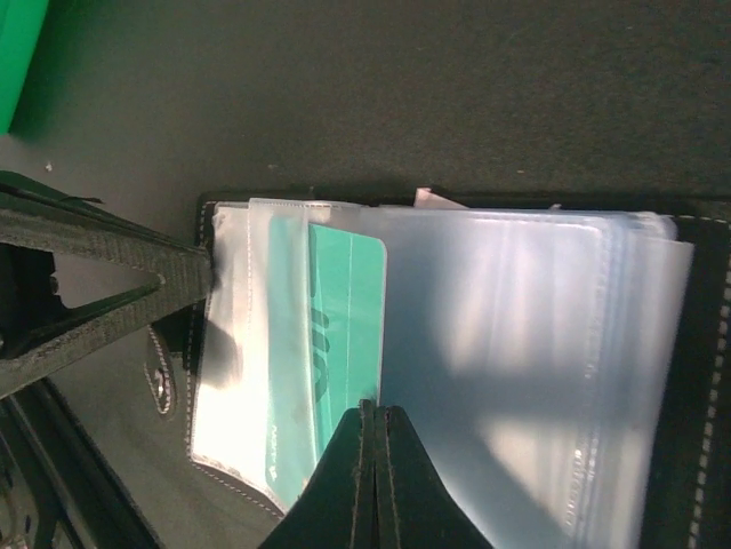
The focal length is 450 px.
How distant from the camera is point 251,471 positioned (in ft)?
0.487

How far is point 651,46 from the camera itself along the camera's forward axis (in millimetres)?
86

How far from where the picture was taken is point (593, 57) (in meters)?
0.092

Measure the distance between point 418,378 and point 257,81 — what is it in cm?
11.2

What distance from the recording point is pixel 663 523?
8.4cm

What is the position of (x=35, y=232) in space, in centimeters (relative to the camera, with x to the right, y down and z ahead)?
(-9.1, -1.2, 12.4)

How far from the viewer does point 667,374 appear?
84 millimetres

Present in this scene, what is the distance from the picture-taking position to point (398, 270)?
112 millimetres

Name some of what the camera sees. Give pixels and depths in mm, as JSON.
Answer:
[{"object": "teal credit card", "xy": [348, 310], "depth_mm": 117}]

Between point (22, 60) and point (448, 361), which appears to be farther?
point (22, 60)

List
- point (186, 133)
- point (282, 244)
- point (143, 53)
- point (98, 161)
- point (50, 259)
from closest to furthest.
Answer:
point (282, 244), point (50, 259), point (186, 133), point (143, 53), point (98, 161)

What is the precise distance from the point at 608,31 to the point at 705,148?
31 millimetres

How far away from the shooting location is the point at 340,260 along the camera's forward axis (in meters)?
0.117

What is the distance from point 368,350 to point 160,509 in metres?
0.140

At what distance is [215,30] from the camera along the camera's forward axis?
6.54 inches

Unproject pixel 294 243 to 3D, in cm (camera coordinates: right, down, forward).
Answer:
(-1.9, -0.9, 12.9)

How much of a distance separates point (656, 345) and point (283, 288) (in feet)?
0.307

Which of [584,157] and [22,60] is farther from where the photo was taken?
[22,60]
